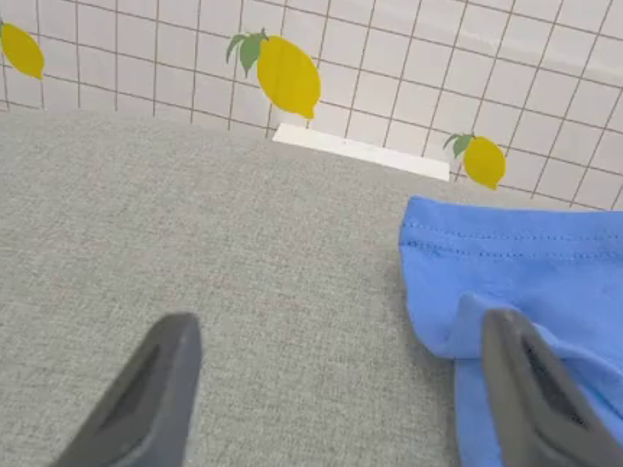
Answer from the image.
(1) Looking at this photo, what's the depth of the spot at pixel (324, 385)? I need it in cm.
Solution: about 22.9 cm
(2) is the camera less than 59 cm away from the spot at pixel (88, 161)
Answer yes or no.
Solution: yes
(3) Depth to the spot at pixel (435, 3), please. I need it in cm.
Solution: about 80.4 cm
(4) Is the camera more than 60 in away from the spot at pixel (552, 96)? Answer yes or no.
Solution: no
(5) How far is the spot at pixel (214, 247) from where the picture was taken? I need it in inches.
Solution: about 11.4 in
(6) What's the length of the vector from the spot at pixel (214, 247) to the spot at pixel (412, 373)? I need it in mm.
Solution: about 99 mm
